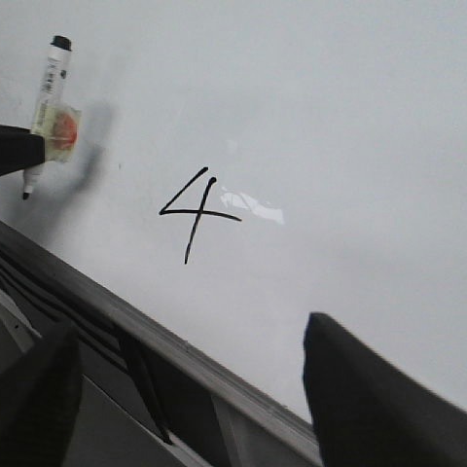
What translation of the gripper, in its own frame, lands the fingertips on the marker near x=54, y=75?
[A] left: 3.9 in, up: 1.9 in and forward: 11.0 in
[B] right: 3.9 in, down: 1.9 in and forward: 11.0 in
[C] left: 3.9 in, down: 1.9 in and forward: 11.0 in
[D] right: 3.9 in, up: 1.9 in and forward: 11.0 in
A
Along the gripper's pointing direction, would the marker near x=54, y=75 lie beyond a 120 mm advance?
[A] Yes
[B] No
A
